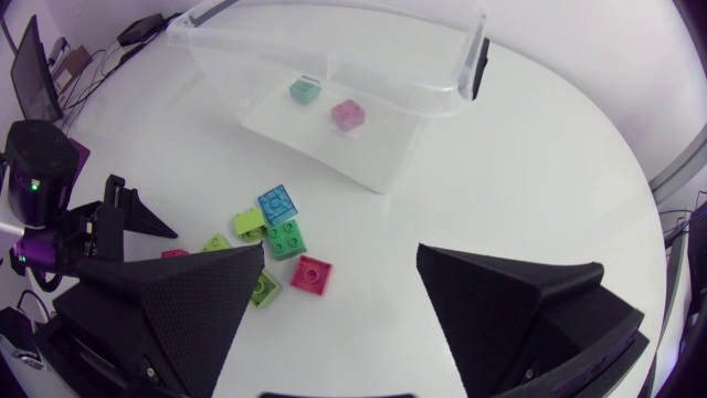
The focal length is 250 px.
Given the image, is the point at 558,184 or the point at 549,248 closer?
the point at 549,248

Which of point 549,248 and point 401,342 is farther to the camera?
point 549,248

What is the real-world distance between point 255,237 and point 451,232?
0.21m

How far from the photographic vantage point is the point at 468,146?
30.3cm

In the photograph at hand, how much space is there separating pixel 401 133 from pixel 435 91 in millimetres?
59

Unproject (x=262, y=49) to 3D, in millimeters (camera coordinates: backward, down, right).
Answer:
(-135, -86, -51)

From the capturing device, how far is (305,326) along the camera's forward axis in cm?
21.7

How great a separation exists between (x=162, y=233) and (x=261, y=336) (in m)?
0.16

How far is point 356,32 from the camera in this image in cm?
27.2

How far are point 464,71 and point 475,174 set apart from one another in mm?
198

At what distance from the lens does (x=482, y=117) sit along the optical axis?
326 millimetres

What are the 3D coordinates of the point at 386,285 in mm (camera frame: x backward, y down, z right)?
(-233, 98, 42)

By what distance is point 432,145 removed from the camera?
305 mm

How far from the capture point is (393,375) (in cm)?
19.0

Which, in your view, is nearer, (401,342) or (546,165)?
(401,342)

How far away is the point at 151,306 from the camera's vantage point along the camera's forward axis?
37 millimetres

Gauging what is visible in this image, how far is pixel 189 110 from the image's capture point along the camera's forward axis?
0.36m
